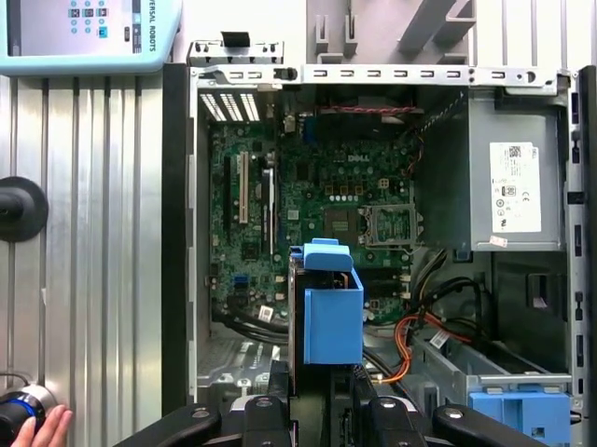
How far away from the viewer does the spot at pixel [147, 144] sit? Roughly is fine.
47cm

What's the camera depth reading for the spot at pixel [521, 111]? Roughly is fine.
32cm

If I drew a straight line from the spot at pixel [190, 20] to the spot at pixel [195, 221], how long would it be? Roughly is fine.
32cm

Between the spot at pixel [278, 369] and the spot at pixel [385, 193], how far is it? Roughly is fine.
35cm

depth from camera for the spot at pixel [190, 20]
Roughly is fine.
47cm

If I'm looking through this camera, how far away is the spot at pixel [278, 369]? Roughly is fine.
14cm

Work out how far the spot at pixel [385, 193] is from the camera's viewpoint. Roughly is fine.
45cm

